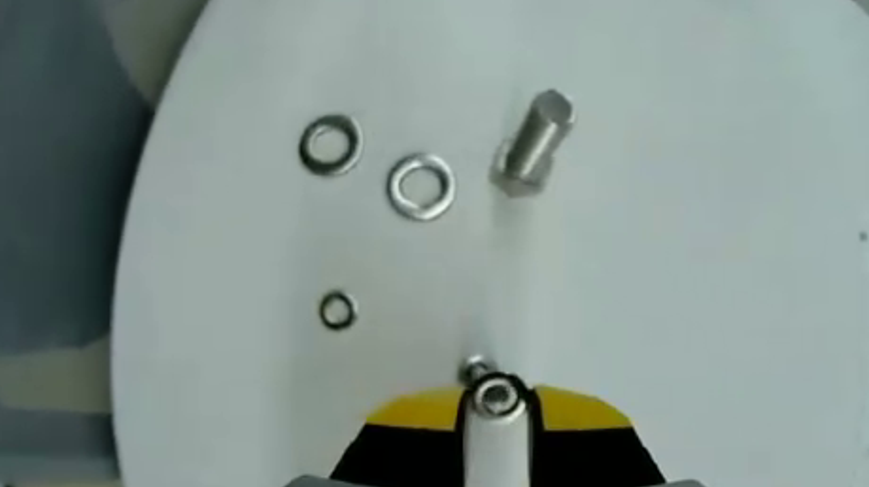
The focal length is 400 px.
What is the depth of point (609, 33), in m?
0.258
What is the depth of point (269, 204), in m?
0.190
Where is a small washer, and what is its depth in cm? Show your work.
Location: (416, 163)
Edges: (388, 186), (454, 186)
Size in the image = 454 - 388 = 66 px
Real size ~ 3.4 cm
Distance from the camera = focal length * real size / size in the image = 400 * 3.4 / 66 = 20.6 cm
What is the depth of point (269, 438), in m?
0.156
